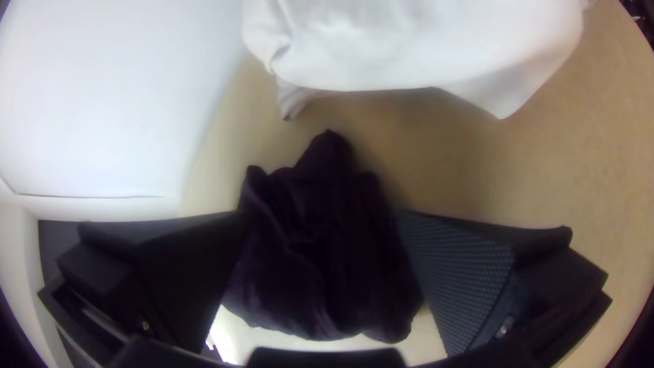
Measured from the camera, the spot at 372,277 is 11.7 centimetres away.
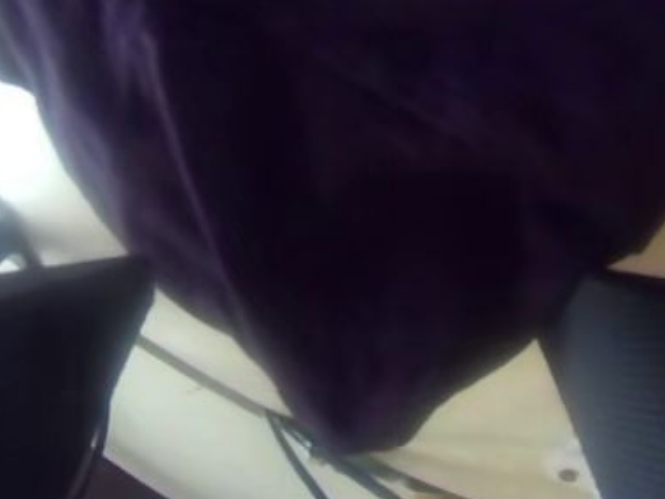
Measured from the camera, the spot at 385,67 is 8.5 centimetres away.
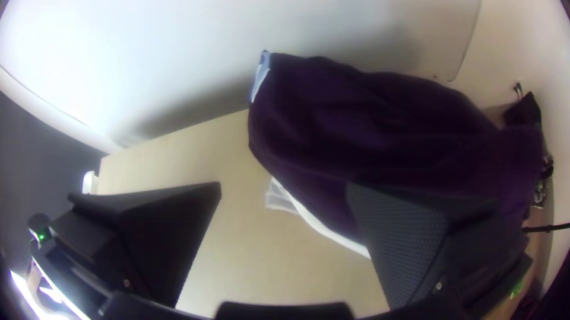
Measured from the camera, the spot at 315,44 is 46.9 centimetres away.
